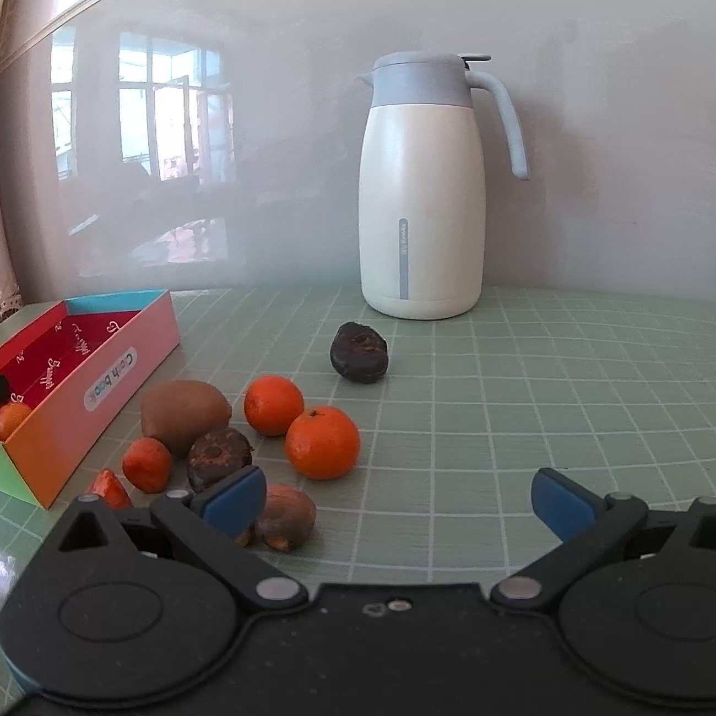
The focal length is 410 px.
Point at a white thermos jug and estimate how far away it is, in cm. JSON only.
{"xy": [423, 190], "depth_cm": 34.4}
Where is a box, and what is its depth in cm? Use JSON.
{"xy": [102, 371], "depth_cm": 25.4}
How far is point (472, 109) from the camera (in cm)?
32.8
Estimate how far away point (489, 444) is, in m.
0.257
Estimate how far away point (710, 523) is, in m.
0.070
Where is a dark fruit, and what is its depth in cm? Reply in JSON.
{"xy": [359, 351], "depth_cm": 31.0}
